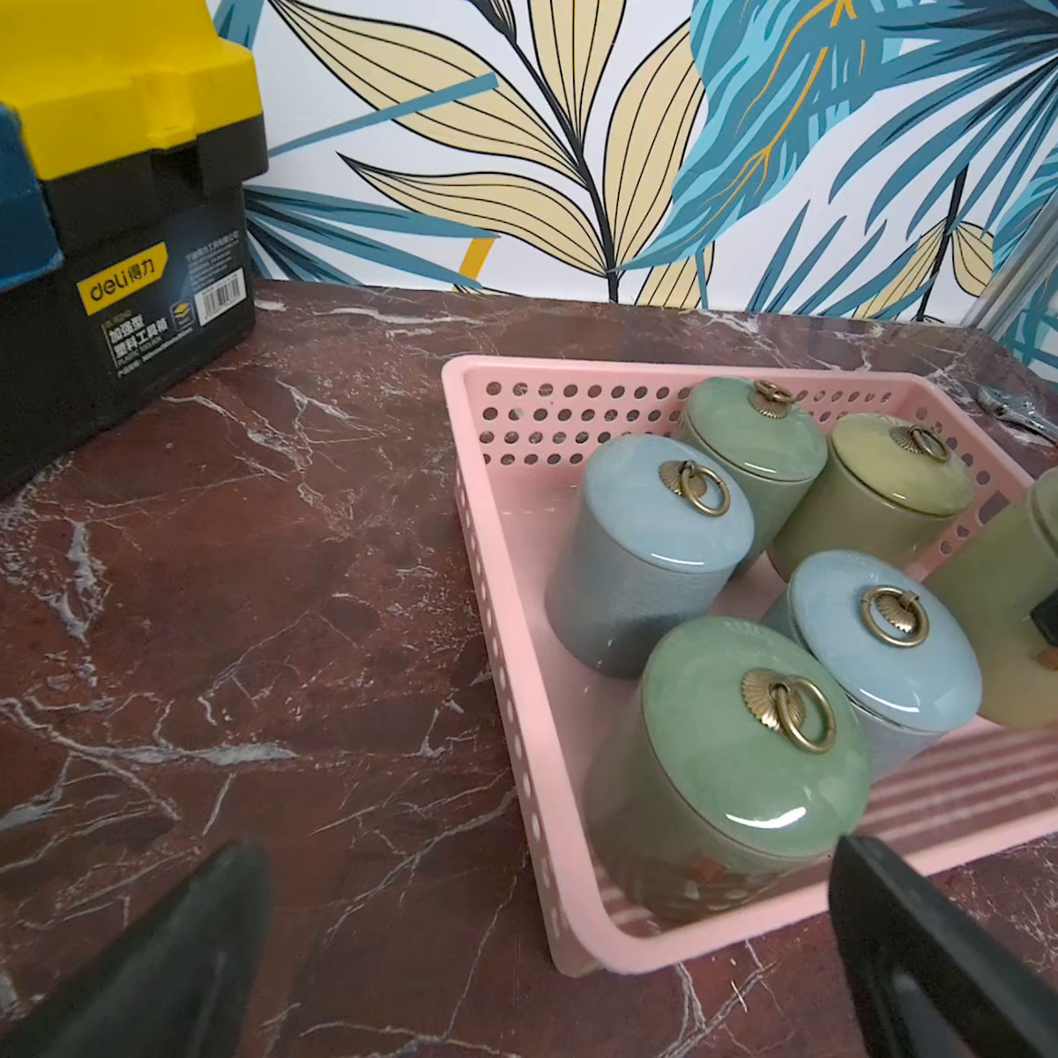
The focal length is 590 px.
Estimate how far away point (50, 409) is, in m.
0.29
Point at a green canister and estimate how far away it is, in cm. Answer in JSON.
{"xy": [728, 784], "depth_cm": 18.0}
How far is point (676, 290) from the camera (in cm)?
62.3
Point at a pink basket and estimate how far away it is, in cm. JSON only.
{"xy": [999, 787], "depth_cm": 30.7}
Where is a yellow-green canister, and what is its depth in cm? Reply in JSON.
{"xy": [893, 487], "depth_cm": 30.7}
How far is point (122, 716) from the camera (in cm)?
24.0
